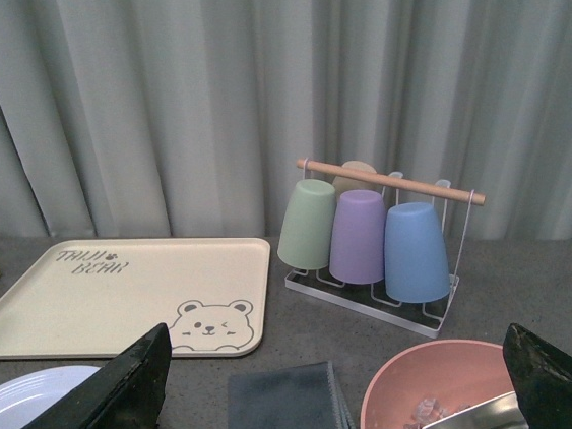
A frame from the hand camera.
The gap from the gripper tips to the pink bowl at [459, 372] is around 33.8 centimeters.
